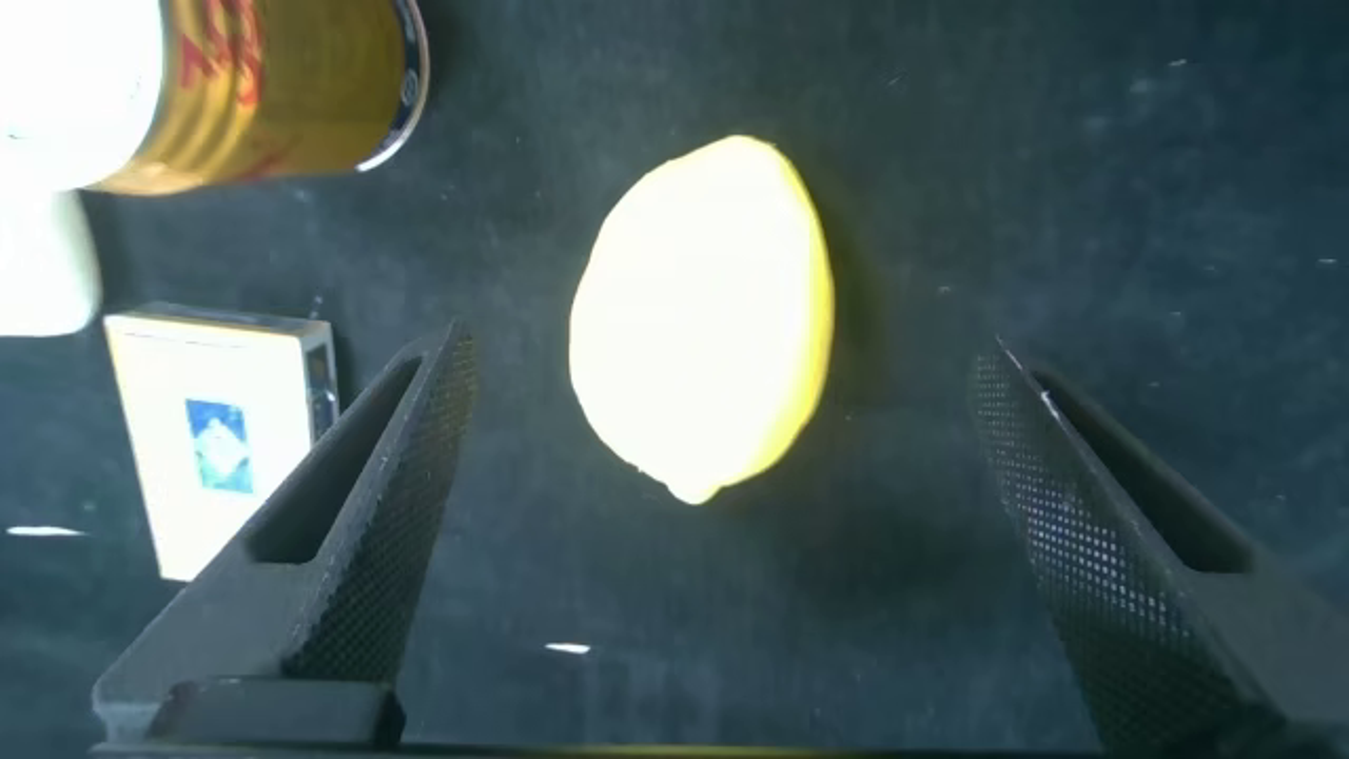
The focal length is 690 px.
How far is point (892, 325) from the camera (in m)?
0.19
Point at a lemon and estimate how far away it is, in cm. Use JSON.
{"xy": [707, 317], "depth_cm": 15.5}
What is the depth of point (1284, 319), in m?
0.18
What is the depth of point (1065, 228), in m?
0.18
